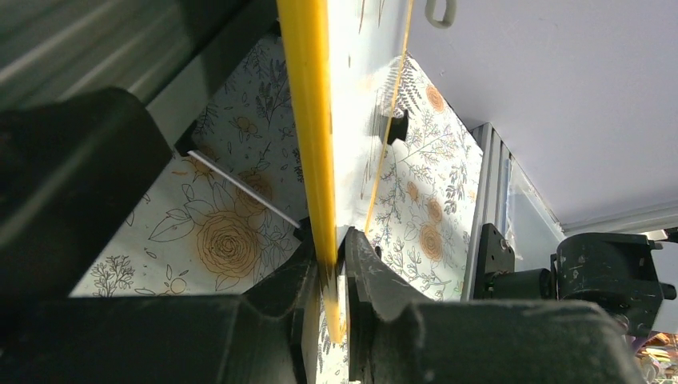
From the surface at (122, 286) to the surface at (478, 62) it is 53 centimetres.
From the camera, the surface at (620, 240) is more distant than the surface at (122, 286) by 14 centimetres.
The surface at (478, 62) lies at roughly 51 centimetres from the camera.
